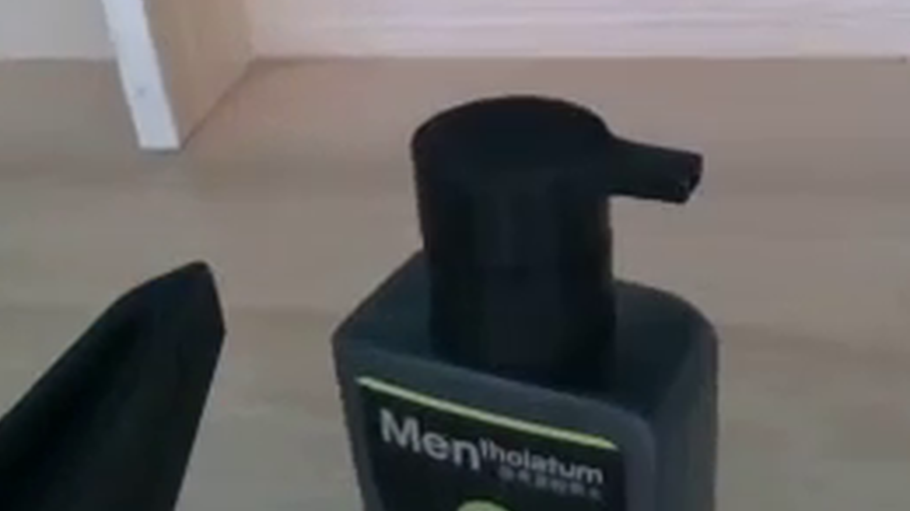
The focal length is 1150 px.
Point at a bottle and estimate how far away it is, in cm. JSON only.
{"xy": [526, 365], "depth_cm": 19.5}
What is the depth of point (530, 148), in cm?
18.0
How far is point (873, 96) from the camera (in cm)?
50.9
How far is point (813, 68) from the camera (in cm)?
53.5
